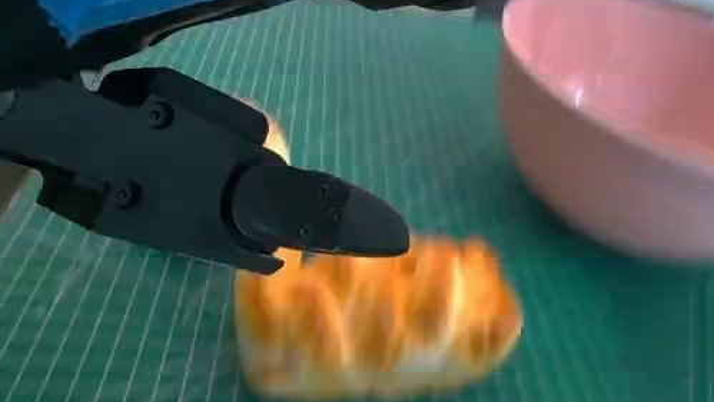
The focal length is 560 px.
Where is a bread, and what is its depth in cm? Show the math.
Position in the image: (335, 328)
Edge pixels: (236, 334), (520, 308)
Span in the image = √((520 - 236)² + (334 - 308)²) = 285 px
True span ≈ 10.2 cm
Distance from the camera = focal length × true span / span in the image = 560 × 10.2 / 285 = 20.0 cm
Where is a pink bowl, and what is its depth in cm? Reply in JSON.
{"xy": [633, 152], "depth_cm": 23.7}
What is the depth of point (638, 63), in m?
0.38
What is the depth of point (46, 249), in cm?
24.2
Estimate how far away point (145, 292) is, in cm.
23.3
